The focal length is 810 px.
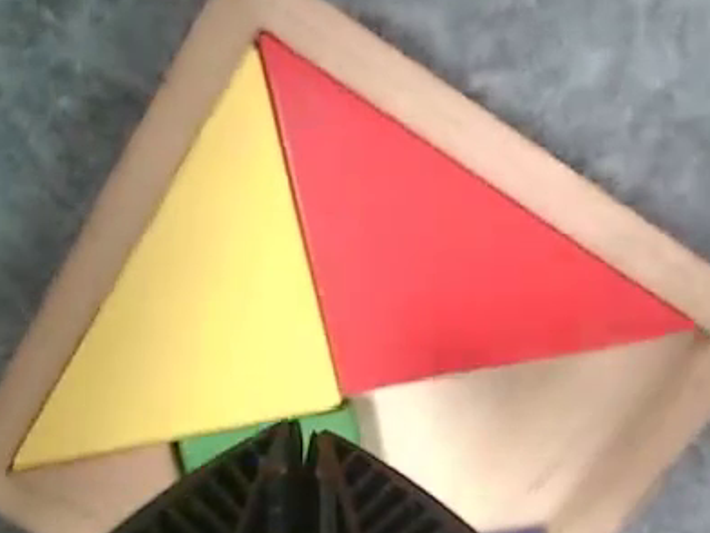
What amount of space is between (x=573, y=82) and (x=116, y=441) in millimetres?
112

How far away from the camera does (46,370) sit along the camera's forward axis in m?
0.161

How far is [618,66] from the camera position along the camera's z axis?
0.150 meters

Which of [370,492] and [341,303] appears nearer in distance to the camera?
[370,492]

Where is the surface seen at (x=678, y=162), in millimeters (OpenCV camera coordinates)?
(60, -19, 154)

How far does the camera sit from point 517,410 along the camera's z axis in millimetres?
163

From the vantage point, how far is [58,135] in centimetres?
15.5

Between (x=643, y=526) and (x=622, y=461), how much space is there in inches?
0.80

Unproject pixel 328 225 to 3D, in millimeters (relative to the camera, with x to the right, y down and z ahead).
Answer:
(-5, -8, 152)

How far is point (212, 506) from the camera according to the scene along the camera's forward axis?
0.348 feet

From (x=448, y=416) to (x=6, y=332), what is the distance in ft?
0.297

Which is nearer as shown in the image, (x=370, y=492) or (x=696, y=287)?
(x=370, y=492)

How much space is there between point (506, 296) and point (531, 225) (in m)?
0.014

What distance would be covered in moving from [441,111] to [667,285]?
5.3cm

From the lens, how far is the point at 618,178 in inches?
6.09

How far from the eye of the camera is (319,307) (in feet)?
0.510

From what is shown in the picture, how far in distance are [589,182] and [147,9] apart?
8.6 centimetres

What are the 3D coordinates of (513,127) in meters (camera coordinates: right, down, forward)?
(0.030, -0.026, 0.154)

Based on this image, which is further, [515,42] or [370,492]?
[515,42]

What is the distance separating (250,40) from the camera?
146 mm

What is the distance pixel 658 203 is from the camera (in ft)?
0.511
